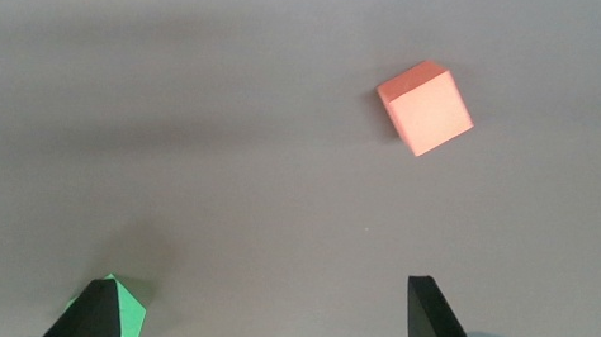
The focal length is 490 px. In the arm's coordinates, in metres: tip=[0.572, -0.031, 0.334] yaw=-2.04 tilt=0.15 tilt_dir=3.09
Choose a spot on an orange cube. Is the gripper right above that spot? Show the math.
Orange cube: at (424, 101)
Spot straight below the gripper: (260, 83)
Offset right in the picture ≈ 0.148 m
Offset up in the picture ≈ -0.009 m
Picture right, in the arm's axes = (cos(yaw), sin(yaw)) = (cos(-2.04), sin(-2.04)) = (-0.452, -0.892)
Picture up, in the arm's axes = (-sin(yaw), cos(yaw)) = (0.892, -0.452)
Move = offset right × picture right + offset up × picture up = 0.148 × (-0.452, -0.892) + (-0.009) × (0.892, -0.452) = (-0.075, -0.128) m
Target = tip + move = (0.572, -0.031) + (-0.075, -0.128) = (0.497, -0.159) m
Length of the move = √((-0.075)² + (-0.128)²) = 0.148 m
Lined up (within 0.02 m)? 0.148 ≥ 0.02, so no
